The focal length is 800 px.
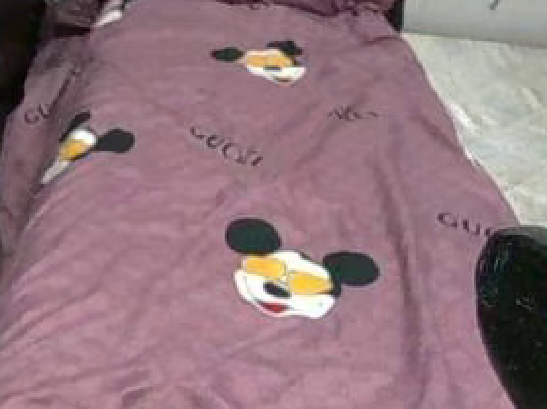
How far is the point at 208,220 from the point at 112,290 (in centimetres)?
14.5

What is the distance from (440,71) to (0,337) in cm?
88.5

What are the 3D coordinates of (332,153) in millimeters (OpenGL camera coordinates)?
(65, 59, -924)

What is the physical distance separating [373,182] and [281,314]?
259 mm

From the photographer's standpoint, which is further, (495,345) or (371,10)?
(371,10)

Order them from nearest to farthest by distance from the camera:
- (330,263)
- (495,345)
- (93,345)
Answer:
1. (495,345)
2. (93,345)
3. (330,263)

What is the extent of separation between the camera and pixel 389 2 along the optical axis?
1309mm

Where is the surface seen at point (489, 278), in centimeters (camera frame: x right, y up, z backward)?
(2.7, -0.9, -10.4)

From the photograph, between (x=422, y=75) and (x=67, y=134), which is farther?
(x=422, y=75)

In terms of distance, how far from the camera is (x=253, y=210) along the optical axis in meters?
0.80

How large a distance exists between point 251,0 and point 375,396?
0.85m

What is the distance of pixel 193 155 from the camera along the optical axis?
0.87 meters

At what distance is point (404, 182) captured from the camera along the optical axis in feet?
2.90

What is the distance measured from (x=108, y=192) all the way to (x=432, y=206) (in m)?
0.34

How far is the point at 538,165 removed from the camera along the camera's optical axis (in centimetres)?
104.5

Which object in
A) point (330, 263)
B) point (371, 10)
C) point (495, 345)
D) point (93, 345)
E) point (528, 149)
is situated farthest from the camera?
point (371, 10)

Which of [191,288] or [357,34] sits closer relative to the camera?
[191,288]

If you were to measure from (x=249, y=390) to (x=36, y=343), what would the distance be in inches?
6.61

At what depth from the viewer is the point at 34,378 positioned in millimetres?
571

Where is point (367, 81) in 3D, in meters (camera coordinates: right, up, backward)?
(0.126, 0.171, -1.115)

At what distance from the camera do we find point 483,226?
0.84 meters

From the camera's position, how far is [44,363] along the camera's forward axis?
58.4 cm

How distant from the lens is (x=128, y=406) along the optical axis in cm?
55.7
